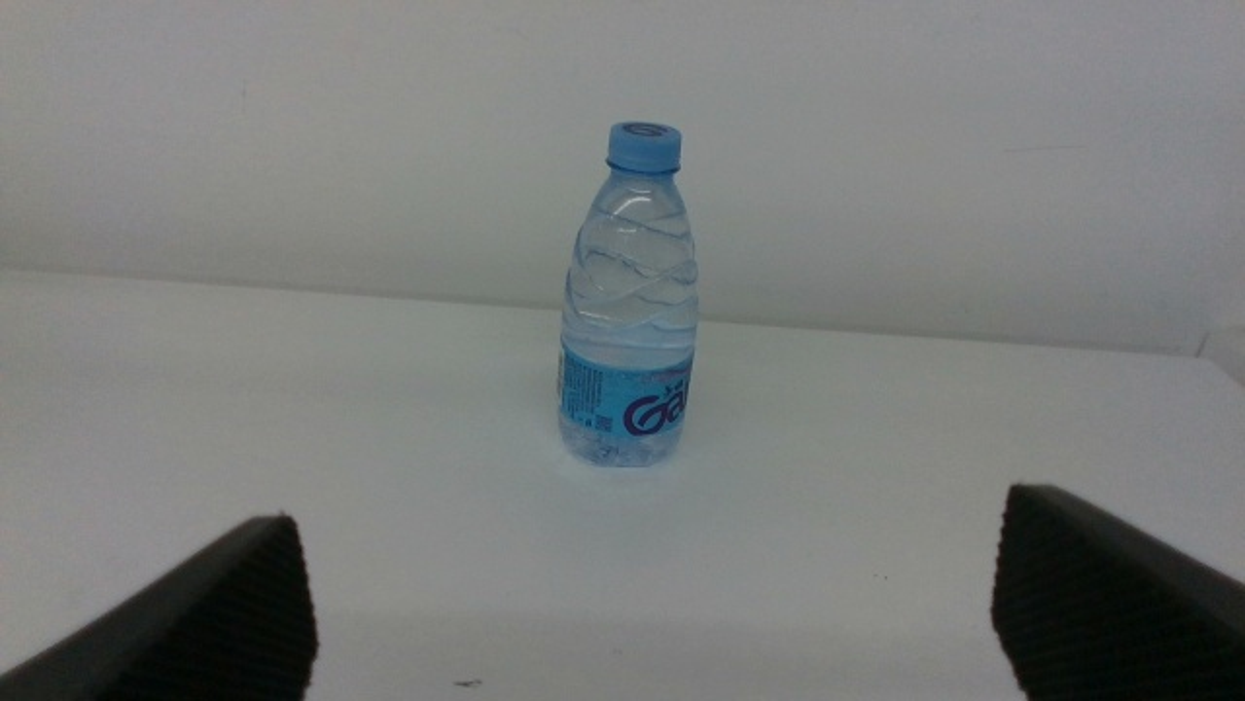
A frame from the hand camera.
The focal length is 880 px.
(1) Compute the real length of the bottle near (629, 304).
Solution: 15.9 cm
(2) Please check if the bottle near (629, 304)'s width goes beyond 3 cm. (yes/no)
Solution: yes
